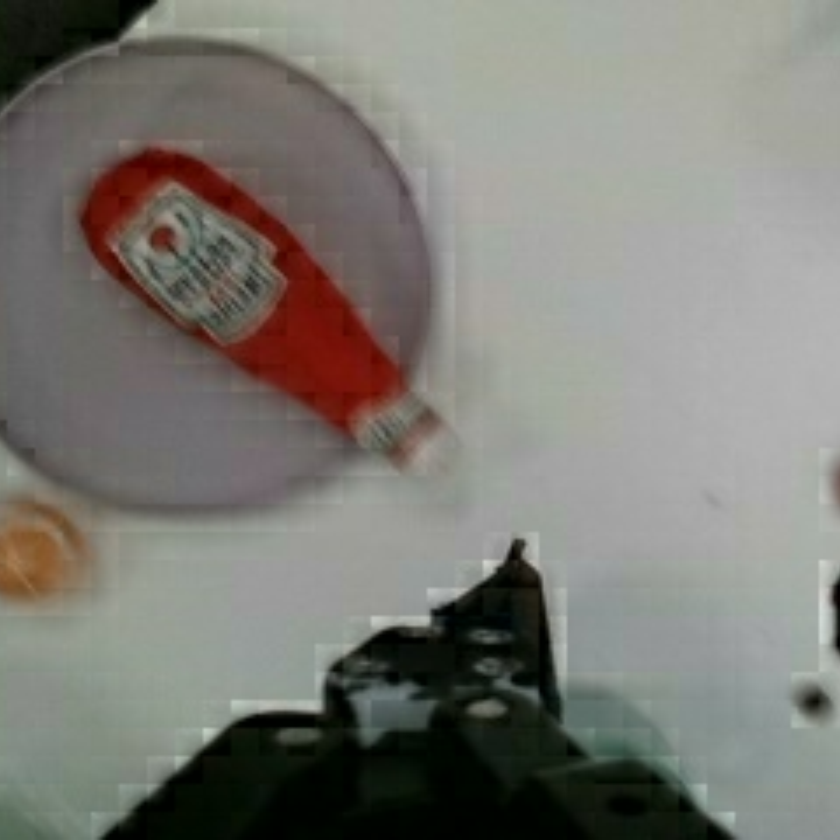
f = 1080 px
> Which thirds line could the ketchup reach without crossing the centre of the frame: right or left?
Left
> Which direction, right or left, would you tug the ketchup to get it nearer the middle of the image?
Right
